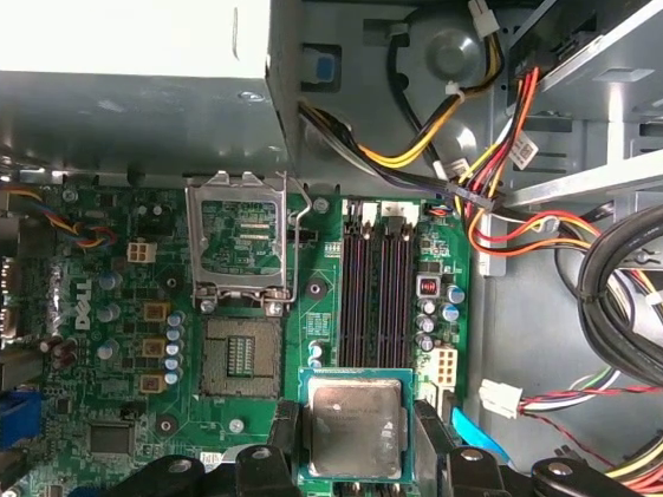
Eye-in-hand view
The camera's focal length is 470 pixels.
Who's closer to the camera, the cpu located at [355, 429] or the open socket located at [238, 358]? cpu
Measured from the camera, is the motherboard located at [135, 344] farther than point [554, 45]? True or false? True
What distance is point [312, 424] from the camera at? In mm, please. 152
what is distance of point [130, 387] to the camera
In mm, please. 240
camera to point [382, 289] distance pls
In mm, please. 239
